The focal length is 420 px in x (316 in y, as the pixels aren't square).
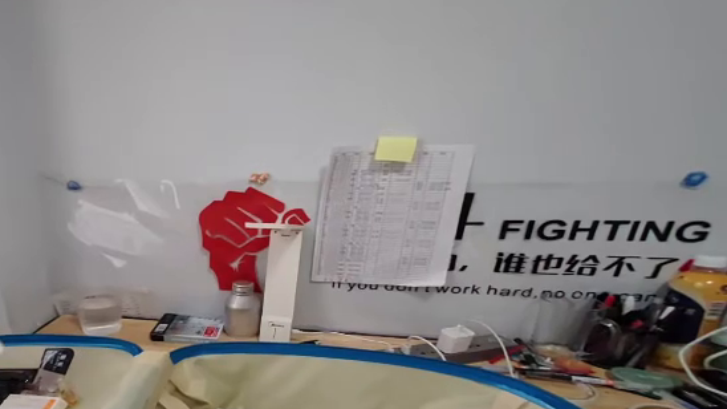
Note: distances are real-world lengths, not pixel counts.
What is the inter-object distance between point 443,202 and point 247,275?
0.363 m

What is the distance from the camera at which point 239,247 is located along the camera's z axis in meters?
0.732

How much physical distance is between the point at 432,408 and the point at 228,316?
0.380 meters

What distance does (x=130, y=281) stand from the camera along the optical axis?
2.480 ft

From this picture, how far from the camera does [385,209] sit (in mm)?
758

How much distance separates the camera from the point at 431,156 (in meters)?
0.749

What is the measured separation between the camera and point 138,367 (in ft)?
1.235

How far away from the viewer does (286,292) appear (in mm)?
716

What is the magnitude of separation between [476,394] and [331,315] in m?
0.330

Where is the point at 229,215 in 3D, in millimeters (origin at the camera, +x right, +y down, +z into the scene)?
(-227, 21, 722)

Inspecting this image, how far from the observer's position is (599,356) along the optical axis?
2.550ft

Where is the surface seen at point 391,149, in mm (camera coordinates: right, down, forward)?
(35, -106, 715)

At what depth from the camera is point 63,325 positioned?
69.0 centimetres

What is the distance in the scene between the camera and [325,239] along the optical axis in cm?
75.7

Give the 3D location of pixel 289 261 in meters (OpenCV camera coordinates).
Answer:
(-0.119, 0.126, 0.717)
